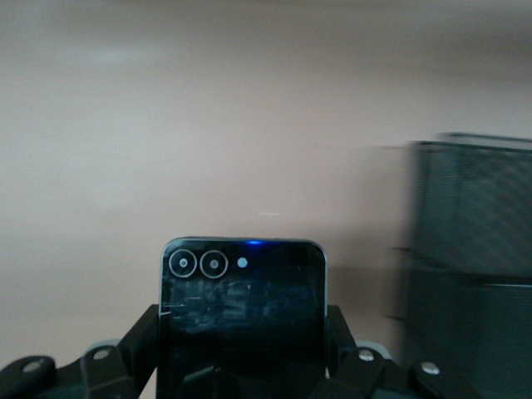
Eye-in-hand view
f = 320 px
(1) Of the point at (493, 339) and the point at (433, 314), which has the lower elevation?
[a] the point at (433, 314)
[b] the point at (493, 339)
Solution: a
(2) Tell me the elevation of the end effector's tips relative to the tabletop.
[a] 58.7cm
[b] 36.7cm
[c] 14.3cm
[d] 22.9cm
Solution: d
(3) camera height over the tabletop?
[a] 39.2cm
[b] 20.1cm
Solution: a
